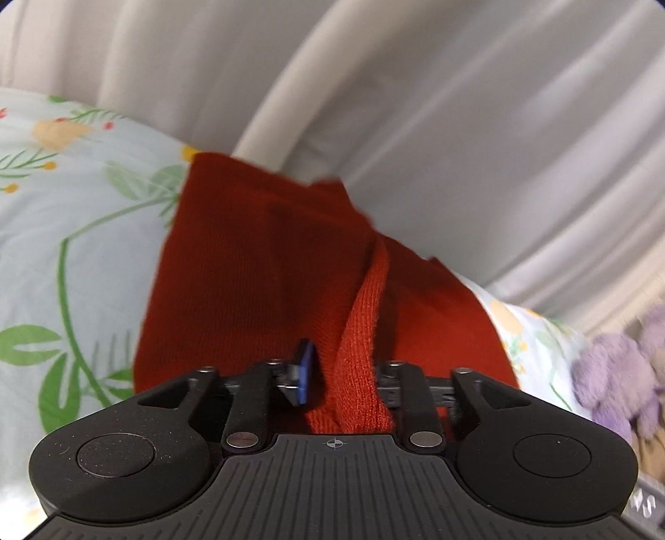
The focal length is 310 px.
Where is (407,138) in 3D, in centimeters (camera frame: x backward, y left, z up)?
(-33.9, -8.5, 16.5)

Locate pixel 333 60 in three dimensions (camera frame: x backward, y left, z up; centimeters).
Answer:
(-23.7, 0.1, 19.8)

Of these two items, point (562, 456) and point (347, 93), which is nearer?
point (562, 456)

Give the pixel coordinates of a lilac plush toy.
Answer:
(615, 374)

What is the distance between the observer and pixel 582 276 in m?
0.493

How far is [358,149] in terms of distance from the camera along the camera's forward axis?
1.154 feet

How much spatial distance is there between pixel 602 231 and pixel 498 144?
29.8 centimetres

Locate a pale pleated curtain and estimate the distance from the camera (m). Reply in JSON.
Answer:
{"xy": [478, 125], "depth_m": 0.318}

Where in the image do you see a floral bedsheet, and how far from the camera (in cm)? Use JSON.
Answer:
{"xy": [75, 233], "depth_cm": 16.3}

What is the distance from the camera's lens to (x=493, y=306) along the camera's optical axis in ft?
1.351

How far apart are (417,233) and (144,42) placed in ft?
1.425

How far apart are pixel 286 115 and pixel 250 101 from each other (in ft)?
0.155

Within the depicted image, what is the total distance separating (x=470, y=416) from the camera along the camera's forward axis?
73 millimetres

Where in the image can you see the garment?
(266, 266)

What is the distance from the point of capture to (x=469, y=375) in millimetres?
91

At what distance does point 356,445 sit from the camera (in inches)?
2.40

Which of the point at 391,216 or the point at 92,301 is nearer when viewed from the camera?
the point at 92,301

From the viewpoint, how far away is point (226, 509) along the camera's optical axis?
4.1 centimetres

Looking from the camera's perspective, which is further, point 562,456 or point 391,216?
point 391,216

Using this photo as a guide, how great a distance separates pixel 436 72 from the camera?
0.276 meters

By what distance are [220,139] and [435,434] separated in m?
0.346
